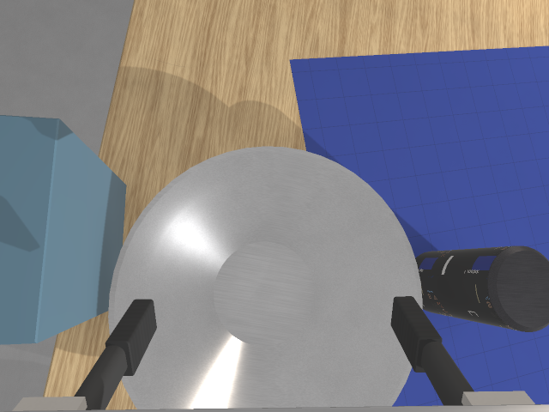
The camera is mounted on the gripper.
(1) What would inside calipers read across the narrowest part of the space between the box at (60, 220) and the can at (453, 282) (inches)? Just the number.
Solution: 11.5
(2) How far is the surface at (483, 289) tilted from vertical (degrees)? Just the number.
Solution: 0
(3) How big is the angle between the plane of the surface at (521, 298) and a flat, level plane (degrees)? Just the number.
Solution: 0
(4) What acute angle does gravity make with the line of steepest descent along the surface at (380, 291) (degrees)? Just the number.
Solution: 47
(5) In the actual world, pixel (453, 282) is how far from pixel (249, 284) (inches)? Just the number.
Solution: 7.3
